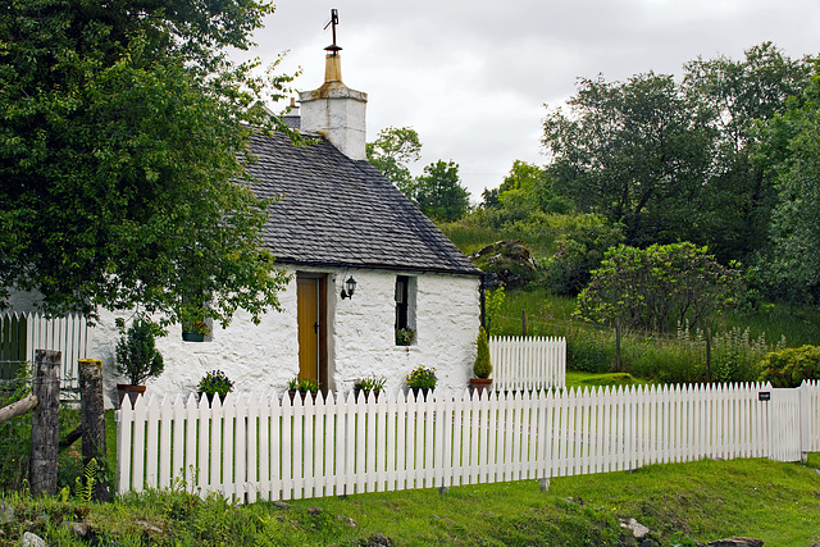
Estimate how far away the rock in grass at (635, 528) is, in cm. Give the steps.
Endpoints: (619, 518), (645, 536)
Real span ~ 32.0 cm
Span in the image = sqrt((645 - 619)**2 + (536 - 518)**2) = 32 px
Focal length ~ 850 px
Depth = focal length * real span / span in the image = 850 * 32.0 / 32 = 850.0 cm
